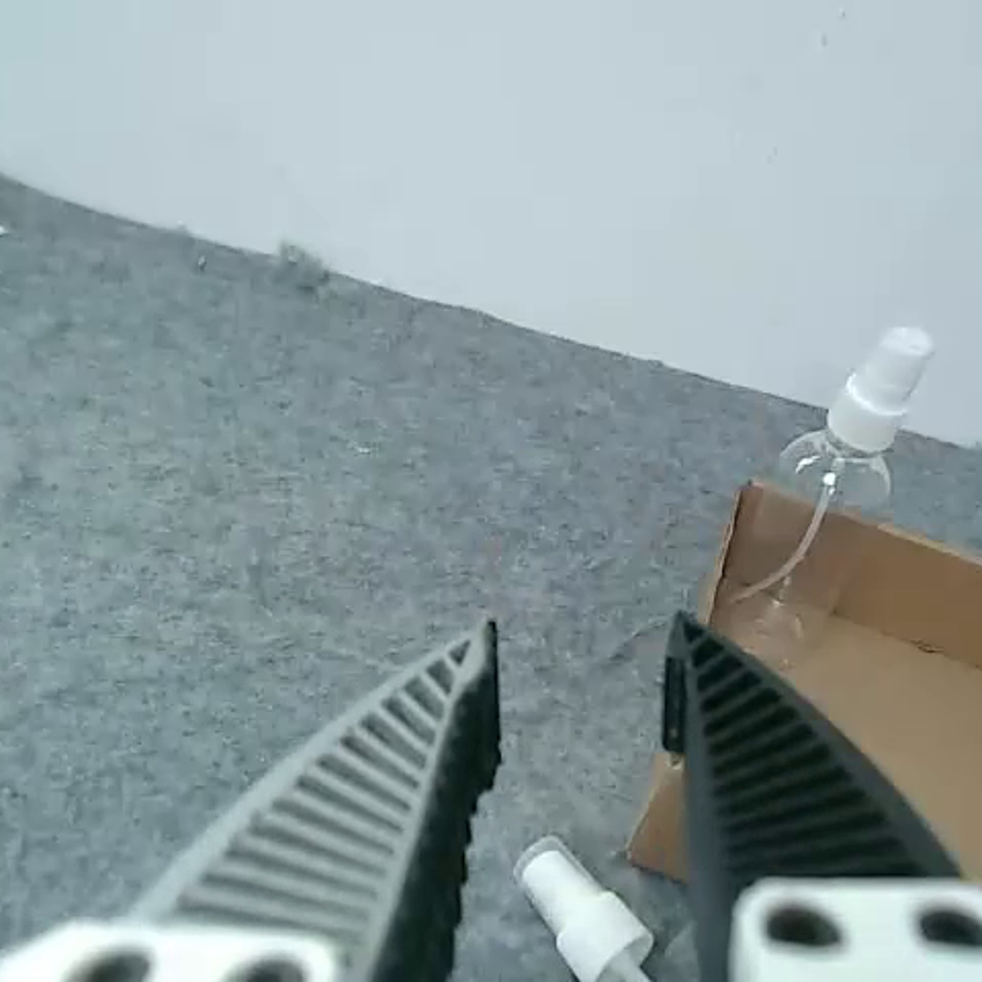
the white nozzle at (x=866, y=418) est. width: 2.0 cm
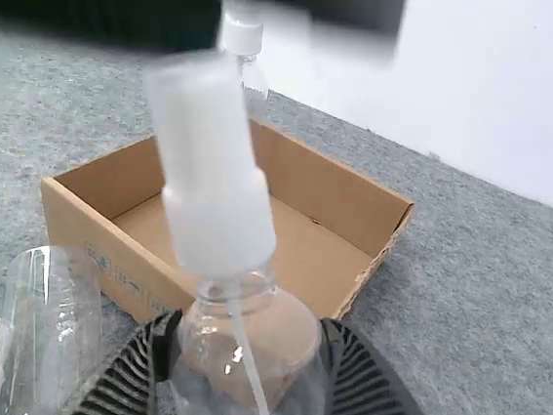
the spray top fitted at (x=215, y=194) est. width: 1.8 cm
